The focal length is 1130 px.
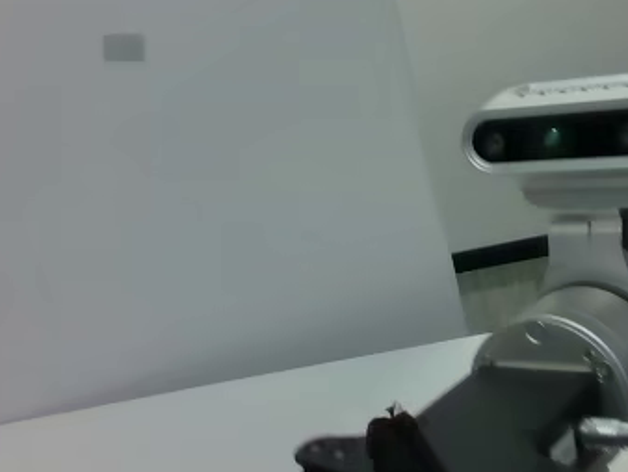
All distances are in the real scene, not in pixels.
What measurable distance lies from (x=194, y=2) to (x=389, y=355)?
0.295m

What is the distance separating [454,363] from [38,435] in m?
0.316

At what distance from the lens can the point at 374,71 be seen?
2.724 ft

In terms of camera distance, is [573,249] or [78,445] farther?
[78,445]

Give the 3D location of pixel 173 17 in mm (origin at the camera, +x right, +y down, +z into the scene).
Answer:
(-101, -158, 812)

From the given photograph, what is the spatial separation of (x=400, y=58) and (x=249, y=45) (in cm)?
11.1

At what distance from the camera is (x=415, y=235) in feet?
2.845

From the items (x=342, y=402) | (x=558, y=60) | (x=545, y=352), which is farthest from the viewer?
(x=558, y=60)

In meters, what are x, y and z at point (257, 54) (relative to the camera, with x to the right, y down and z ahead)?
(-0.041, -0.133, 0.822)

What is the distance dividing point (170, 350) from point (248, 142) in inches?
6.98

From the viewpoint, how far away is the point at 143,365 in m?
0.887

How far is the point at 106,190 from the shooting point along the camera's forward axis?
848mm

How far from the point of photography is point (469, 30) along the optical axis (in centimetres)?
260.5

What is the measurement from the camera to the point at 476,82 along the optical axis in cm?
265.3

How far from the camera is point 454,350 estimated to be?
0.820 m

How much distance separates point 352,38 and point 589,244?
1.473ft

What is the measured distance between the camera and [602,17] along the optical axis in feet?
8.549

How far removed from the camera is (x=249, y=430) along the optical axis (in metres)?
0.777

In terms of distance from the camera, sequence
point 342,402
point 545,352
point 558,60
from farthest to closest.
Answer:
point 558,60 > point 342,402 > point 545,352

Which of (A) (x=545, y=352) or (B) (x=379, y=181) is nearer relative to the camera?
(A) (x=545, y=352)

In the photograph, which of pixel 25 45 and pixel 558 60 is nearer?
pixel 25 45

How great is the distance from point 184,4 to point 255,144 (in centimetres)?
11.5

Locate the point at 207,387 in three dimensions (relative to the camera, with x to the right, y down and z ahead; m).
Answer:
(-0.081, 0.115, 0.861)
